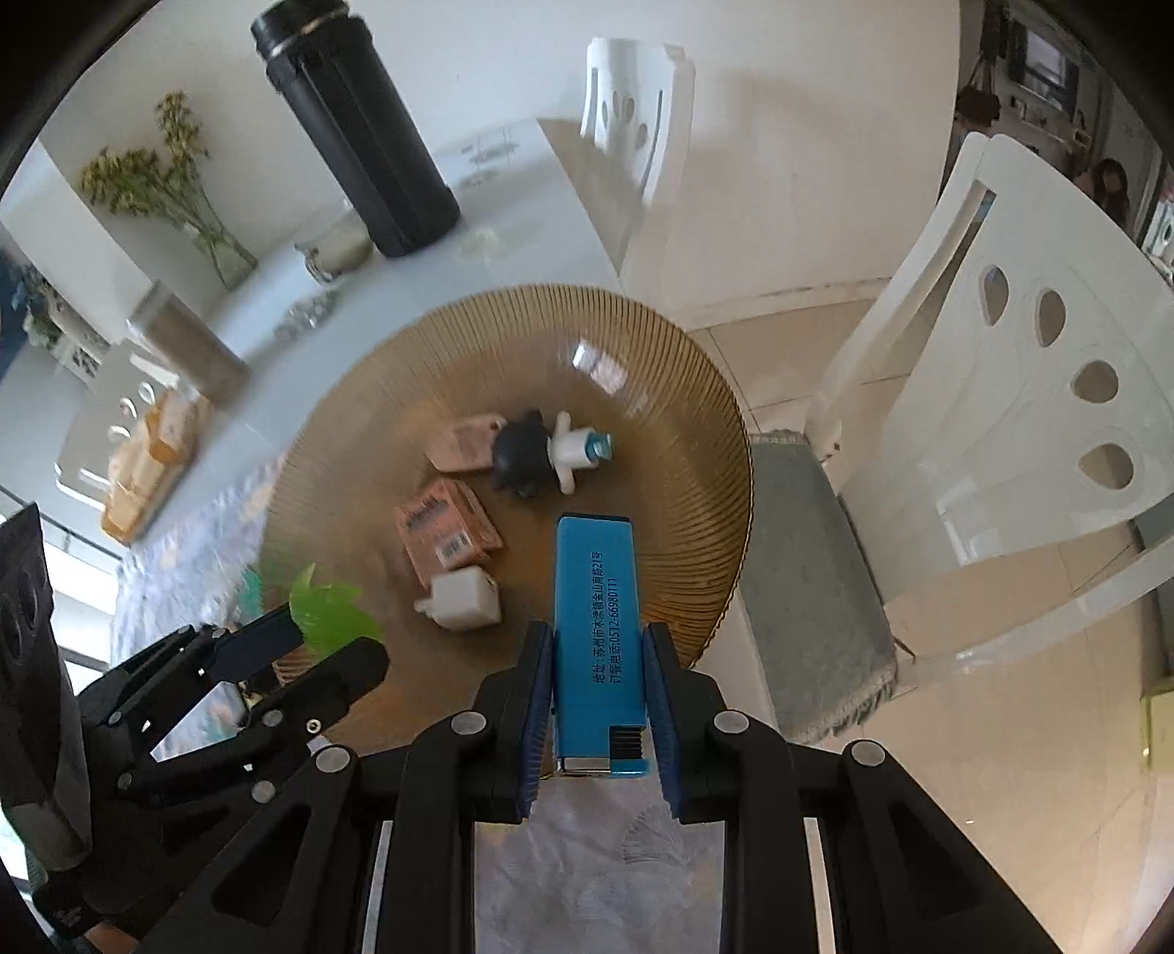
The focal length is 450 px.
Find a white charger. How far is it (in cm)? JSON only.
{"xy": [462, 601], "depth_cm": 22.1}
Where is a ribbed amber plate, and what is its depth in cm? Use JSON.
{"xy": [596, 356], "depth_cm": 23.9}
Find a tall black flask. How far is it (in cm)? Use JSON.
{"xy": [393, 190], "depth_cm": 34.5}
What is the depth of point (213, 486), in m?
0.369
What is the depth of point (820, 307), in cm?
118.7
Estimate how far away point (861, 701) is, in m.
0.441
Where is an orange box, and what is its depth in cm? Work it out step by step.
Location: (446, 531)
Edge pixels: (405, 547), (484, 510)
Size in pixels = sqrt((484 - 405)^2 + (547 - 510)^2) = 87 px
True size ≈ 5.1 cm
Depth = focal length * true size / size in pixels = 450 * 5.1 / 87 = 26.4 cm
